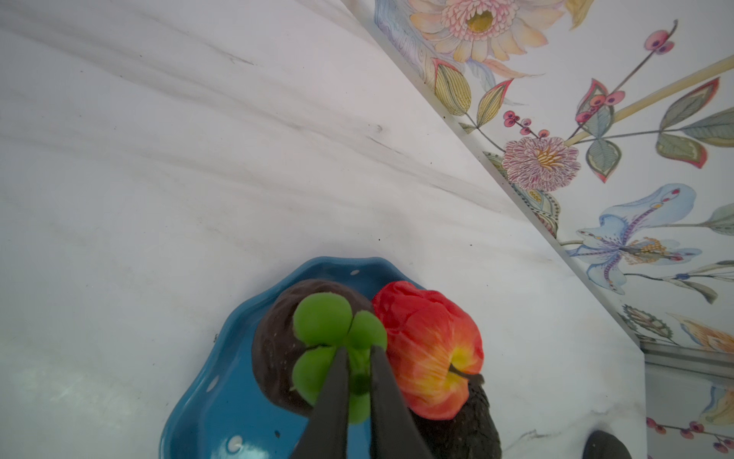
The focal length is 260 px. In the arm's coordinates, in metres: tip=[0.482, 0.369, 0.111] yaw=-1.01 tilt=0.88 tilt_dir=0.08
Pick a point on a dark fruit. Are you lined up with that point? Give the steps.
Dark fruit: at (274, 350)
Going straight down, the gripper lands at: (360, 366)
Gap right in the image ≈ -0.027 m
Gap up in the image ≈ 0.004 m
Image right, in the arm's axes = (cos(yaw), sin(yaw)) = (cos(-1.01), sin(-1.01)) = (0.532, -0.847)
Image up, in the arm's axes = (-sin(yaw), cos(yaw)) = (0.847, 0.532)
Move = gap right × image right + gap up × image up = -0.027 × (0.532, -0.847) + 0.004 × (0.847, 0.532) = (-0.011, 0.025) m
Target = tip + move = (0.482, 0.369) + (-0.011, 0.025) = (0.471, 0.394) m
Length of the move = √((-0.011)² + 0.025²) = 0.027 m
Lined up (within 0.02 m)? 0.027 ≥ 0.02, so no
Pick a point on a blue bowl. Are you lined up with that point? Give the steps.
Blue bowl: at (206, 413)
Going straight down, the gripper lands at: (360, 366)
Gap right in the image ≈ -0.045 m
Gap up in the image ≈ -0.028 m
Image right, in the arm's axes = (cos(yaw), sin(yaw)) = (cos(-1.01), sin(-1.01)) = (0.532, -0.847)
Image up, in the arm's axes = (-sin(yaw), cos(yaw)) = (0.847, 0.532)
Move = gap right × image right + gap up × image up = -0.045 × (0.532, -0.847) + (-0.028) × (0.847, 0.532) = (-0.048, 0.023) m
Target = tip + move = (0.482, 0.369) + (-0.048, 0.023) = (0.434, 0.392) m
Length of the move = √((-0.048)² + 0.023²) = 0.053 m
Lined up (within 0.02 m)? 0.053 ≥ 0.02, so no
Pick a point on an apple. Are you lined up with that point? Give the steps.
Apple: at (429, 350)
Going straight down, the gripper lands at: (360, 366)
Gap right in the image ≈ 0.052 m
Gap up in the image ≈ -0.001 m
Image right, in the arm's axes = (cos(yaw), sin(yaw)) = (cos(-1.01), sin(-1.01)) = (0.532, -0.847)
Image up, in the arm's axes = (-sin(yaw), cos(yaw)) = (0.847, 0.532)
Move = gap right × image right + gap up × image up = 0.052 × (0.532, -0.847) + (-0.001) × (0.847, 0.532) = (0.027, -0.045) m
Target = tip + move = (0.482, 0.369) + (0.027, -0.045) = (0.509, 0.324) m
Length of the move = √(0.027² + (-0.045)²) = 0.052 m
Lined up (within 0.02 m)? 0.052 ≥ 0.02, so no
